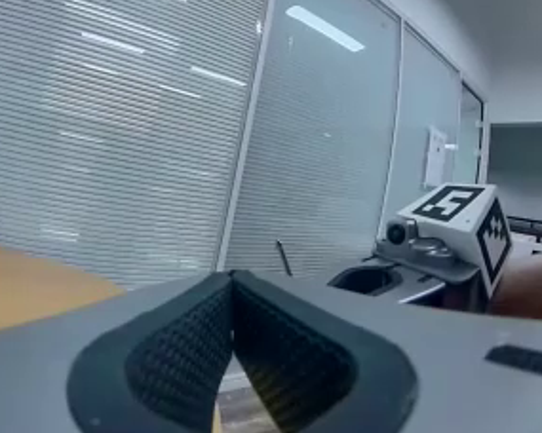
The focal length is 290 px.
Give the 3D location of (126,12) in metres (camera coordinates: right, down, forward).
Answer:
(-0.512, -0.711, 0.757)

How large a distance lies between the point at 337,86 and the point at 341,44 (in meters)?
0.244

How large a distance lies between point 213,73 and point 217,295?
109.7cm

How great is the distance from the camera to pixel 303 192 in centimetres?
142.7

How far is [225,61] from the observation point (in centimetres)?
102.7

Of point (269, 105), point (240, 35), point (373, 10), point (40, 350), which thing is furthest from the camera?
point (373, 10)

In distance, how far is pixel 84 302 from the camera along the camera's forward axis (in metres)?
0.666

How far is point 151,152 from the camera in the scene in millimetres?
968

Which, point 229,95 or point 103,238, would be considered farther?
point 229,95

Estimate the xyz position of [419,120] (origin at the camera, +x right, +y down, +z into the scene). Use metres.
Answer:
(1.104, -0.637, 1.948)

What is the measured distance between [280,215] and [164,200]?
556 mm

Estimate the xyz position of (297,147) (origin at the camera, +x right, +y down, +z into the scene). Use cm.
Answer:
(13.1, -32.1, 134.0)

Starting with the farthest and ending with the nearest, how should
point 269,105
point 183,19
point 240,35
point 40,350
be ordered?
1. point 269,105
2. point 240,35
3. point 183,19
4. point 40,350

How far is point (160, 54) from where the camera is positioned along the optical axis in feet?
2.878

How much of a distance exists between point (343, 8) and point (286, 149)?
906mm

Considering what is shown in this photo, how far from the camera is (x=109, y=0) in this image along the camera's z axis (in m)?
0.709

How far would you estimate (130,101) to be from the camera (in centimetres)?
87.1

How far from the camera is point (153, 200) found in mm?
1023

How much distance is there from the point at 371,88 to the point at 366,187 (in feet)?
1.925

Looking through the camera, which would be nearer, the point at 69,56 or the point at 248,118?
the point at 69,56

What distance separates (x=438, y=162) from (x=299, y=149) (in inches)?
59.89

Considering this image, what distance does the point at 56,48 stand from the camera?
0.671 m

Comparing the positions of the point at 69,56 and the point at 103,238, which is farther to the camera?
the point at 103,238
